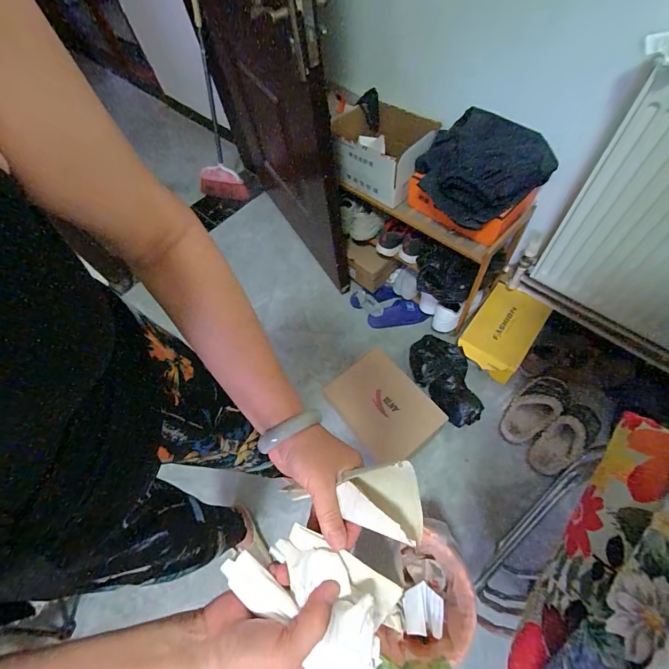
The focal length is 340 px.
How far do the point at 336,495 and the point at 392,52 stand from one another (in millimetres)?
1315

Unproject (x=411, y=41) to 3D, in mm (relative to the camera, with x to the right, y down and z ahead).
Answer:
(225, -853, 987)

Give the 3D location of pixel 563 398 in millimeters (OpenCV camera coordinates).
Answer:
(740, 208, 1097)

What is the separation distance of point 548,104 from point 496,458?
114.2cm

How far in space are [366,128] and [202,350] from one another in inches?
45.23

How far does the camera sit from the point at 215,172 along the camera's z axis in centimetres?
183.1

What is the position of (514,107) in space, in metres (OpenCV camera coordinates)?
(0.590, -0.744, 1.113)

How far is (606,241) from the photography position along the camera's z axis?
0.880 metres

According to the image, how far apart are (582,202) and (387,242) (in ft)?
1.879

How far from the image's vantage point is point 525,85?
103.3cm

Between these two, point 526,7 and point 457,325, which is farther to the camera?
point 457,325

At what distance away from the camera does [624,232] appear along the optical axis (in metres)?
0.834

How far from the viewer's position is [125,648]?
247 millimetres

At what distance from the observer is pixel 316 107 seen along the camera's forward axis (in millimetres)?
1024

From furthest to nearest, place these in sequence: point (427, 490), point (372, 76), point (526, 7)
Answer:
1. point (372, 76)
2. point (427, 490)
3. point (526, 7)

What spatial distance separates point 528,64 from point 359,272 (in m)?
0.796

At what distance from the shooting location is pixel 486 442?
1.131 meters

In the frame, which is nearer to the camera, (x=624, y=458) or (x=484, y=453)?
(x=624, y=458)

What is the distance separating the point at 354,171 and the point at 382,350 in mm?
640

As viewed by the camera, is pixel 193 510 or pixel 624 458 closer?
pixel 624 458

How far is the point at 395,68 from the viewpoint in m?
1.139

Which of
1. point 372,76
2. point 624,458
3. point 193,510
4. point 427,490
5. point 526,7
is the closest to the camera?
point 624,458

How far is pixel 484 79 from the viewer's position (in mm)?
1028
